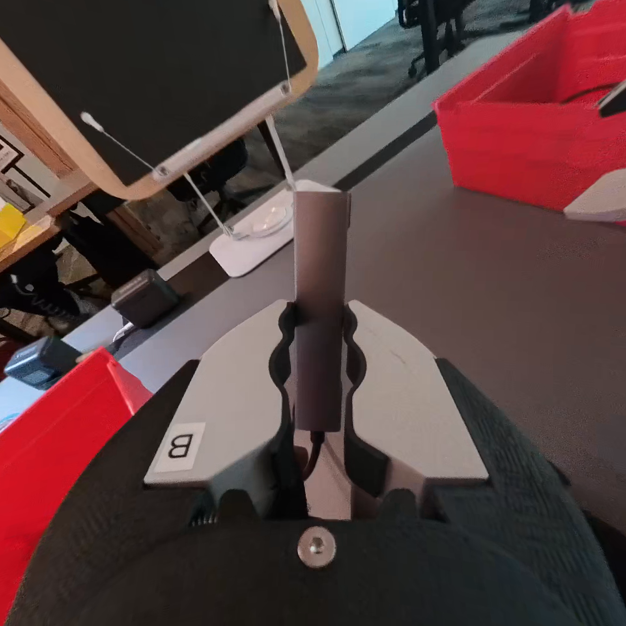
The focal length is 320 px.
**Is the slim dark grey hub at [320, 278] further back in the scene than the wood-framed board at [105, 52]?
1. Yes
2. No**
2

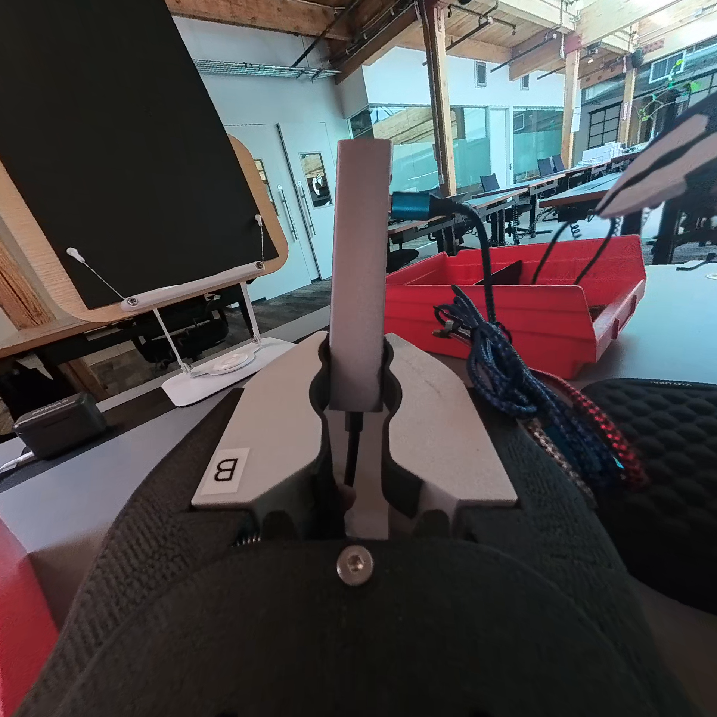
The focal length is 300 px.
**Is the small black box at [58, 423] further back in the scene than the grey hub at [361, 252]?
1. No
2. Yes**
2

